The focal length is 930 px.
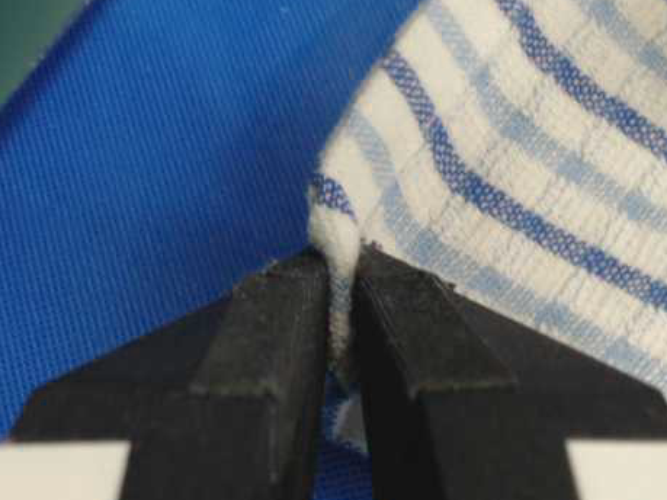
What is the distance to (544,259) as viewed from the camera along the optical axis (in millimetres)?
175

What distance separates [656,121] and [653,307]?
0.121 ft

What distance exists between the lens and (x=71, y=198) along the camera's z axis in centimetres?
17.4

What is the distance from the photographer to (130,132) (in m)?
0.18

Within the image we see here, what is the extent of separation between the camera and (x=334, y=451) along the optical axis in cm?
16.8

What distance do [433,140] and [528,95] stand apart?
0.87 inches

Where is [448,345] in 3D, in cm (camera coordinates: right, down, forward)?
(1.2, 1.0, 9.6)

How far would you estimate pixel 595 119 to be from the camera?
18.1 centimetres

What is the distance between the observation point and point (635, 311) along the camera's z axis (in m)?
0.17

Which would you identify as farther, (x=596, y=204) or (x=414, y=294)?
(x=596, y=204)

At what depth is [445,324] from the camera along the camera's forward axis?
104 mm

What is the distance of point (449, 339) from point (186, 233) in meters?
0.08

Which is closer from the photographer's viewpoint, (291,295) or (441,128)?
(291,295)

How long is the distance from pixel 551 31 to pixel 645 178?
3.4 cm

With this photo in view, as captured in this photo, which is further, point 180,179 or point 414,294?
point 180,179

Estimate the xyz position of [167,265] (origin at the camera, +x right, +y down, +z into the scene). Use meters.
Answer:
(-0.030, 0.003, 0.169)

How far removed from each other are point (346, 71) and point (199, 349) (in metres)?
0.10

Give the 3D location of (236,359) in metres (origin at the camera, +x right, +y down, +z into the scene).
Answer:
(-0.010, 0.011, 0.091)

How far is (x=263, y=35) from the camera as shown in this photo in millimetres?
184

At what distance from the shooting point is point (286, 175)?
0.570 ft

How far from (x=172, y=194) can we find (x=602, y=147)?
83mm
